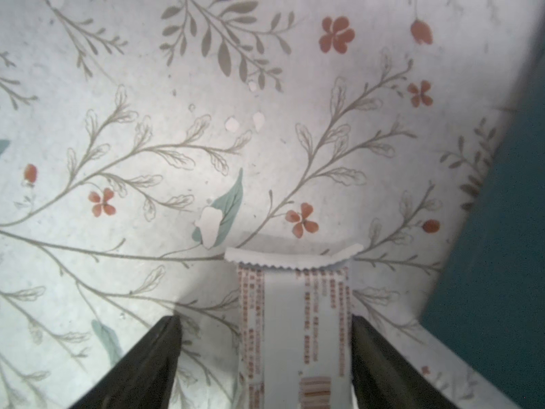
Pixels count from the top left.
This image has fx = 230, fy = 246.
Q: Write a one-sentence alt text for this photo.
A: A gripper's two dark fingers close around a pale printed packet above a floral-patterned surface, with a teal object at the right.
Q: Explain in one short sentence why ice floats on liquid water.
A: Ice floats because it is less dense than liquid water.
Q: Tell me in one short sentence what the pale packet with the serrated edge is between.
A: The packet is between the two dark gripper fingers.
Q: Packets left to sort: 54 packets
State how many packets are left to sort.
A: There are 54 packets left to sort.
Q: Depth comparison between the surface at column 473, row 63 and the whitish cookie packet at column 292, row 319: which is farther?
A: surface at column 473, row 63
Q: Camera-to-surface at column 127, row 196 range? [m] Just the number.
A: 0.097
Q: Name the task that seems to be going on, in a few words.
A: Gripping a small packet
